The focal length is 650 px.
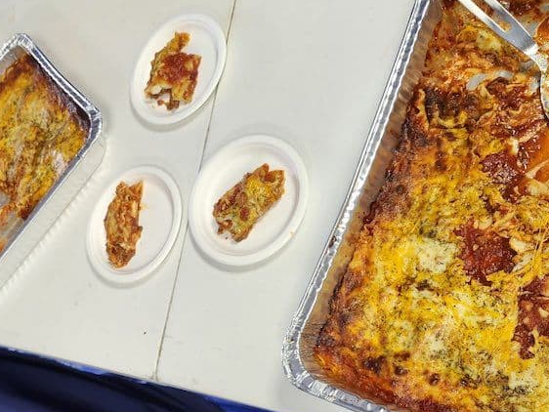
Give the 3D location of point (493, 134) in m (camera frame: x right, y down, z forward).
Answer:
(0.42, -0.14, 1.33)

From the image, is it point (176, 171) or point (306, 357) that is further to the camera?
point (176, 171)

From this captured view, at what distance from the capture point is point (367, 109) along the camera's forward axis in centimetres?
149

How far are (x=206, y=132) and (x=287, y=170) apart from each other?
11.1 inches

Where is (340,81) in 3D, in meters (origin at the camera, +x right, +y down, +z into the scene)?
(0.15, -0.29, 1.54)

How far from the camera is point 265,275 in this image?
4.81ft

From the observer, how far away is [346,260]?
131cm

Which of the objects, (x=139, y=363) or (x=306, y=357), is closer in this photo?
(x=306, y=357)

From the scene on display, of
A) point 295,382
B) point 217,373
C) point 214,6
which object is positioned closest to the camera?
point 295,382

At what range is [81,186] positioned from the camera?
5.86ft

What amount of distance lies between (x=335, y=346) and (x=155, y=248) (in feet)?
1.83

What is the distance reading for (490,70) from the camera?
4.46 feet

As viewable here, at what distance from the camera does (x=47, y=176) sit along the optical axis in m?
1.75

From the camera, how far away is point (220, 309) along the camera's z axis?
1502 millimetres

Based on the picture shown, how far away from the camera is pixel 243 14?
1714 mm

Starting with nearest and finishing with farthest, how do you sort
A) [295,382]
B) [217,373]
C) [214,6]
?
[295,382], [217,373], [214,6]

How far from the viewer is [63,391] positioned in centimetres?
167

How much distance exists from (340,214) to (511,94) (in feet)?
1.35

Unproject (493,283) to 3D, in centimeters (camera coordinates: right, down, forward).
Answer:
(40, 15, 125)

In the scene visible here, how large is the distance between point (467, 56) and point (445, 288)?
477 mm

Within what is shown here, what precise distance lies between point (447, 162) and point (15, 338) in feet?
4.05

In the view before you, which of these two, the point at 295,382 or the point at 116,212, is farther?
the point at 116,212

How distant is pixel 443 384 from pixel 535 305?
8.5 inches
